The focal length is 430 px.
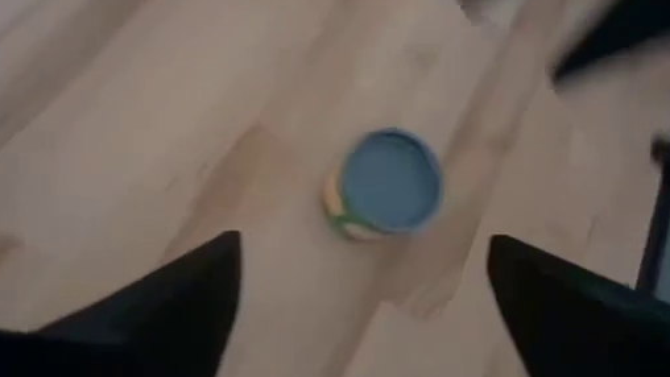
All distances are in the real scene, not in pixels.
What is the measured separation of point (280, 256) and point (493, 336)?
17.0 cm

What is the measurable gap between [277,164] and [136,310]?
0.784 ft

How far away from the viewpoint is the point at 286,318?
10.97 inches

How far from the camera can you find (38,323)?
24.1 centimetres

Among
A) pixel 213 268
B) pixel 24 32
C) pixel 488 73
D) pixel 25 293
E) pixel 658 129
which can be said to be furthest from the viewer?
pixel 658 129

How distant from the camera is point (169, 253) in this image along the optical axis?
0.268 m

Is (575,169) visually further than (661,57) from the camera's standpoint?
No

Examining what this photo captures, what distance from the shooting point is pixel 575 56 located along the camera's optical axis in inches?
7.45

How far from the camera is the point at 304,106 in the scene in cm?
31.6

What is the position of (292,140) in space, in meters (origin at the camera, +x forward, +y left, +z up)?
(0.308, 0.031, 0.035)

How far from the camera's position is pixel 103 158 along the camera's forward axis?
0.270m

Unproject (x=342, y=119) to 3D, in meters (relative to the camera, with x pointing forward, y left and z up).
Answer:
(0.322, -0.005, 0.052)

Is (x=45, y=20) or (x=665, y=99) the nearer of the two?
(x=45, y=20)

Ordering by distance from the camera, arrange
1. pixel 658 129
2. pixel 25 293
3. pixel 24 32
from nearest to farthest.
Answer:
pixel 25 293 < pixel 24 32 < pixel 658 129

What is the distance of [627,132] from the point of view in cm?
40.2

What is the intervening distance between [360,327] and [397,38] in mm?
231

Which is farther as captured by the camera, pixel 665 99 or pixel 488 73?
pixel 665 99

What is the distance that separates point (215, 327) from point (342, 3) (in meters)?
0.318

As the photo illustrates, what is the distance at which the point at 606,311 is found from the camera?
69 millimetres

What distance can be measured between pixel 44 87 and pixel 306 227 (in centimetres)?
19.1

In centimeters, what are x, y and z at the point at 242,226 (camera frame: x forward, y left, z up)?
(28.5, 6.2, -2.5)

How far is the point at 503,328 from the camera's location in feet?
1.046

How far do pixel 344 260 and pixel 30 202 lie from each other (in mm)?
198
